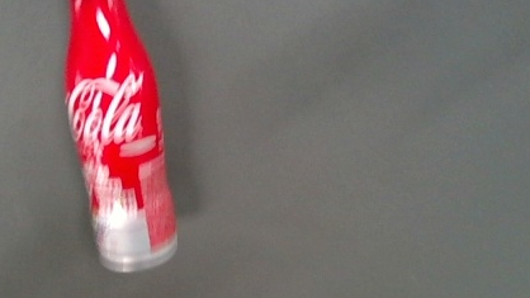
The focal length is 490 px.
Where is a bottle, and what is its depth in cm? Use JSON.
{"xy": [112, 94], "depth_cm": 26.3}
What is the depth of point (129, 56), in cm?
26.3
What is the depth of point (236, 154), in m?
0.337
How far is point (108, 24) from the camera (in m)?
0.256
